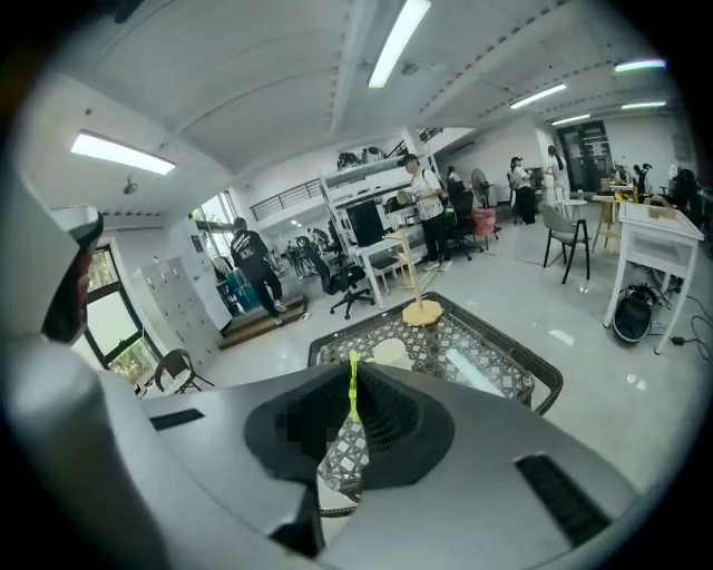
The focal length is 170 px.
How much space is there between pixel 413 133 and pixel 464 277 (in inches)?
114.96

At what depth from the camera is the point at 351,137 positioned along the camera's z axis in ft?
8.570

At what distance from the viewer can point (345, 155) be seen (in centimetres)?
237.8

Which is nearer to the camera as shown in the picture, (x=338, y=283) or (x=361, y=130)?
(x=338, y=283)

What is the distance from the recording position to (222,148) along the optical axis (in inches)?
63.85

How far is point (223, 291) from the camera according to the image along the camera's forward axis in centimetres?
359.5

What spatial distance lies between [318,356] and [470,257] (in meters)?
2.621

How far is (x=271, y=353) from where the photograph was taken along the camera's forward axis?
6.256 feet

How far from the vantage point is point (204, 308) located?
2430mm

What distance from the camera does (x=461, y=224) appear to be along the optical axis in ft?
7.725

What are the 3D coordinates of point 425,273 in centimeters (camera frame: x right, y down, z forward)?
(102.4, -13.3, 247.0)

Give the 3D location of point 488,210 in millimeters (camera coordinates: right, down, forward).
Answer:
(2281, -1244, 2387)

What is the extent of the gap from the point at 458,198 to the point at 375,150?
1564mm

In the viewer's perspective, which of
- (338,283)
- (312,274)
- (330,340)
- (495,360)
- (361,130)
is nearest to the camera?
(495,360)

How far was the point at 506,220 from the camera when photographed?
11.177 feet

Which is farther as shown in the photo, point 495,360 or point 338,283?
point 338,283

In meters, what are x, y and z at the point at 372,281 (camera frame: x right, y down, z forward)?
(0.167, -0.010, 1.895)

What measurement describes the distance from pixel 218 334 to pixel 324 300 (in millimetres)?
2162

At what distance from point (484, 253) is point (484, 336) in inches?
103.76

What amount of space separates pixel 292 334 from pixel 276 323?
1.590ft

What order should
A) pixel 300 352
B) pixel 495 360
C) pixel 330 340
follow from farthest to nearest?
pixel 300 352, pixel 330 340, pixel 495 360

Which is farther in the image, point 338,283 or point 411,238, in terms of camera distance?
point 411,238

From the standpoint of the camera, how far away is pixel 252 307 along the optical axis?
3.327 meters
